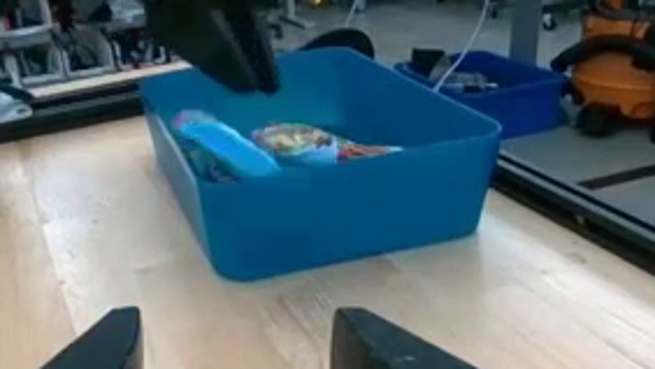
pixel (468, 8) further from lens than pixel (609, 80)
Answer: Yes
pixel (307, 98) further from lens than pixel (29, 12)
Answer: No
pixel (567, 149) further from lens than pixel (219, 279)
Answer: Yes
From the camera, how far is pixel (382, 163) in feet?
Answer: 1.5 feet
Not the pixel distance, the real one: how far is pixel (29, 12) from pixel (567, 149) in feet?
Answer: 5.8 feet
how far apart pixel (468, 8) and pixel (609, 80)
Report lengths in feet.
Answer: 3.9 feet
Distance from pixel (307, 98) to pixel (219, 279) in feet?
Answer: 0.9 feet
